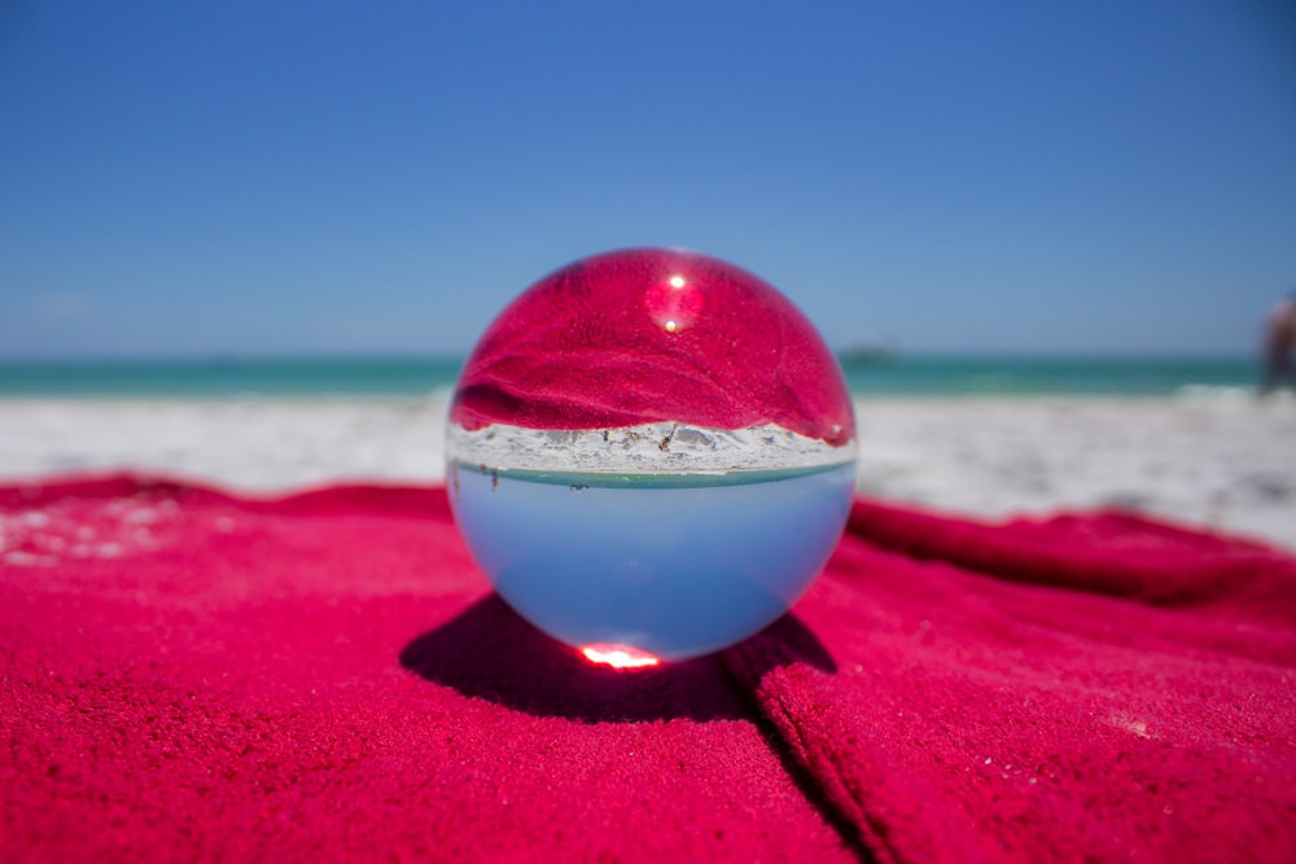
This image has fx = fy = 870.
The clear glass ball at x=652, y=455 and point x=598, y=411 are 0.5 inches apart.
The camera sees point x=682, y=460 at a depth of 6.2 inches.
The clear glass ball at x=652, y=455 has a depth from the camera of 6.1 inches.
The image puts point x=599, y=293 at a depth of 6.8 inches.
